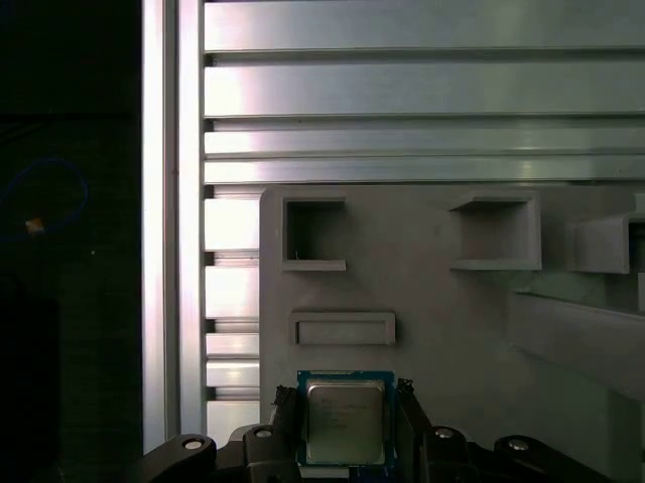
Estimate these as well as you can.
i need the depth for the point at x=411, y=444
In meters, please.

0.111m.

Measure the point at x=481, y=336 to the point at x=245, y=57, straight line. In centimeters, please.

21.8cm.

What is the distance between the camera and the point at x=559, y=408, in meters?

0.227m.

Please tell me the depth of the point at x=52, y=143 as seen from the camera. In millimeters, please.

1099mm.

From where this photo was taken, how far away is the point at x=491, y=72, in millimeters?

237mm.

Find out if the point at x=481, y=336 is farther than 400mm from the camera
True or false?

False.

